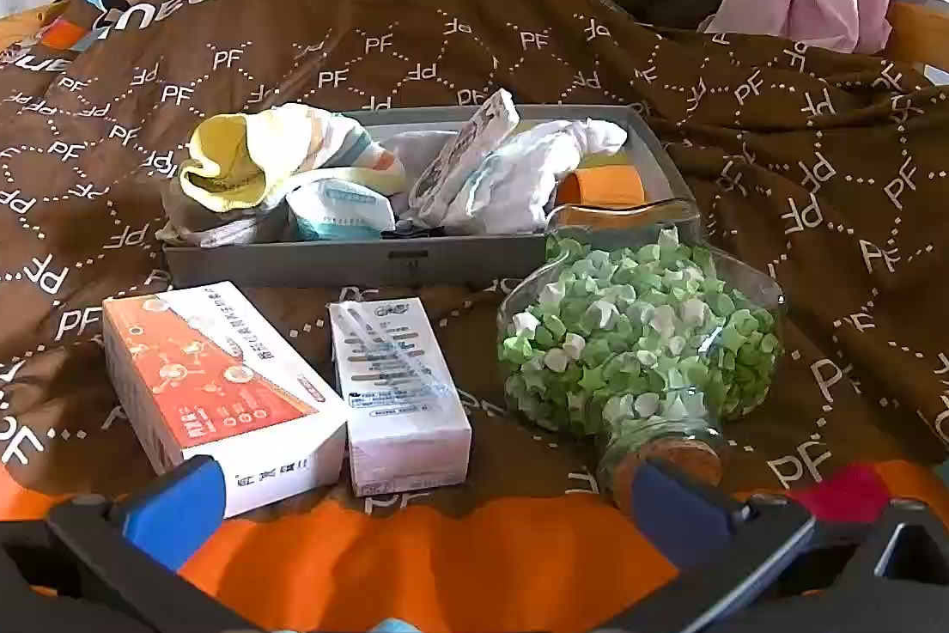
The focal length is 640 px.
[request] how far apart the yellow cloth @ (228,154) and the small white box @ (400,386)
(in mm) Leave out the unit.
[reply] 187
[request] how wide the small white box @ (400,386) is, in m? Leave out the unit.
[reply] 0.050
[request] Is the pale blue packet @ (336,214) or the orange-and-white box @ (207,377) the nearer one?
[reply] orange-and-white box
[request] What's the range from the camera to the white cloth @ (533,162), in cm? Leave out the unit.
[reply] 36.2
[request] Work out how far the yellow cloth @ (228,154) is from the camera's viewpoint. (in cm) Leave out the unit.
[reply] 36.9
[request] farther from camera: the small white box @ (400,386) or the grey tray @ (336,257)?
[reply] grey tray
